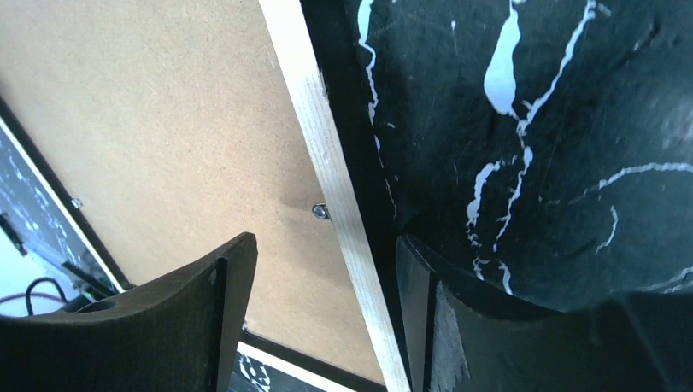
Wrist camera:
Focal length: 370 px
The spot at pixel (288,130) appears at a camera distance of 142 millimetres.
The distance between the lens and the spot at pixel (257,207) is 179 millimetres.
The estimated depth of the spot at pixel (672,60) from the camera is 83 millimetres.
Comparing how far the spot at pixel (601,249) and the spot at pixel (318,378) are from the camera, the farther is the spot at pixel (318,378).
